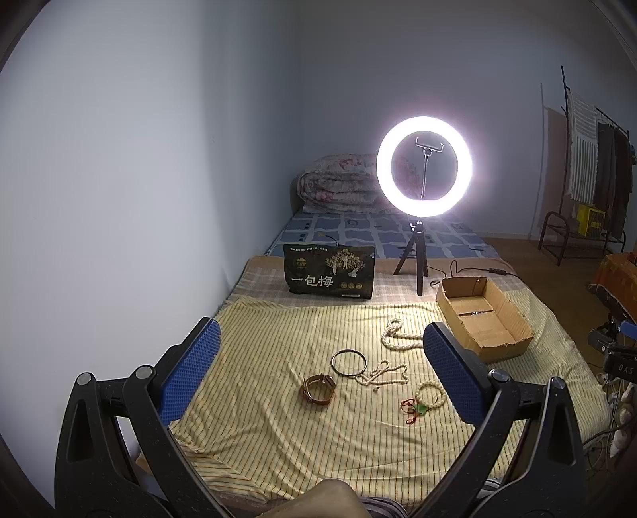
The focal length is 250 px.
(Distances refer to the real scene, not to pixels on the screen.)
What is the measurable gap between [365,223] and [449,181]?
69.6 cm

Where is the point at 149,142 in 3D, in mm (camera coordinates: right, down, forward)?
(-314, -203, 341)

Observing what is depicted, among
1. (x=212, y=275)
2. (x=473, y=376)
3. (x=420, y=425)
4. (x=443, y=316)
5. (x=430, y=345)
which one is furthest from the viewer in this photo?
(x=212, y=275)

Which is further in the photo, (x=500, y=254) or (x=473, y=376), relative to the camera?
(x=500, y=254)

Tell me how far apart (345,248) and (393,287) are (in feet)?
0.68

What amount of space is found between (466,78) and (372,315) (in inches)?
79.36

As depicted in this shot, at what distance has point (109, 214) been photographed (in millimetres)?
276

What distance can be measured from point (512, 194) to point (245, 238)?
7.350 feet

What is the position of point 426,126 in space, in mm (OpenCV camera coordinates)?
(259, -302, 497)

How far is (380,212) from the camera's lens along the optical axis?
141.0 cm

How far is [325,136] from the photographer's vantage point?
1709 mm

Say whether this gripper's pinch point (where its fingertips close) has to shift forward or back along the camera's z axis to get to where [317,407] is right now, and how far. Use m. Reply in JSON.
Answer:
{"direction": "forward", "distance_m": 0.233}

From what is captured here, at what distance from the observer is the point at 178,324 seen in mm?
458

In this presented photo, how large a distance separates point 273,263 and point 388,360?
52.3cm

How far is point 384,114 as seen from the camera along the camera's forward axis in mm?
1588

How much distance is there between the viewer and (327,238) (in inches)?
42.92

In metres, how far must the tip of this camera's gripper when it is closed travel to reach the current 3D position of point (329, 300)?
0.53

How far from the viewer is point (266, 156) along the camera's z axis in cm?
95.5

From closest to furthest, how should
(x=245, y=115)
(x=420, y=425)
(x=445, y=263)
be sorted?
(x=420, y=425), (x=245, y=115), (x=445, y=263)

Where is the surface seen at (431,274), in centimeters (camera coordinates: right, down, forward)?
(37.2, 7.4, 74.8)

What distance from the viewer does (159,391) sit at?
0.187 ft

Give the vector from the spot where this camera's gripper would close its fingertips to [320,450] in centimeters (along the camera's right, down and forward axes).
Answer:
(0.2, 27.2, 15.7)

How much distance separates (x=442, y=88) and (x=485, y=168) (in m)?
0.75

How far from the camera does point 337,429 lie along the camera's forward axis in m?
0.32

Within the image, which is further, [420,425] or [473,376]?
[420,425]

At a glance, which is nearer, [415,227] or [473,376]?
[473,376]

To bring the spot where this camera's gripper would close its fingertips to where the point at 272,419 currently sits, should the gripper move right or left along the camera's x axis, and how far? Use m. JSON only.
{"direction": "left", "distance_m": 0.078}
